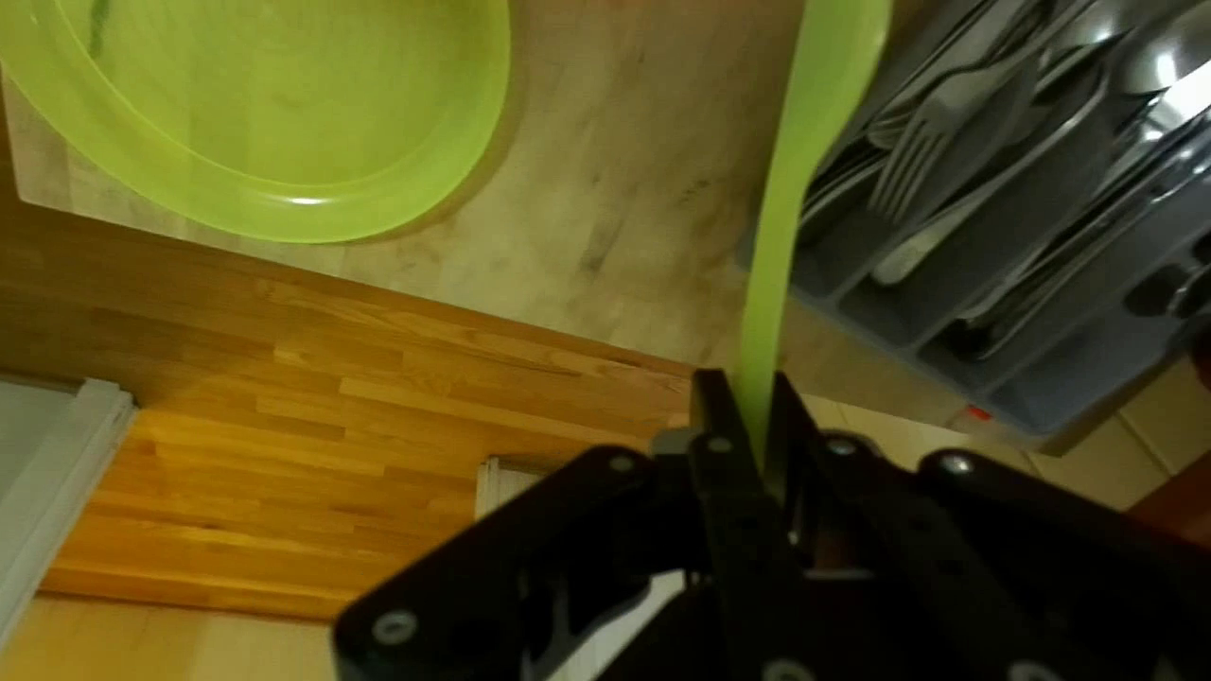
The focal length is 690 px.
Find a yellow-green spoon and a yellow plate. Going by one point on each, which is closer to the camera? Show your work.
Yellow-green spoon: at (789, 200), depth ~ 13.8 cm
Yellow plate: at (284, 204), depth ~ 31.7 cm
Compare the depths: 13.8 < 31.7
Closer to the camera: yellow-green spoon
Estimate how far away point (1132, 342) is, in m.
0.37
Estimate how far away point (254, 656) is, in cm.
230.8
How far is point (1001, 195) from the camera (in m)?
0.34
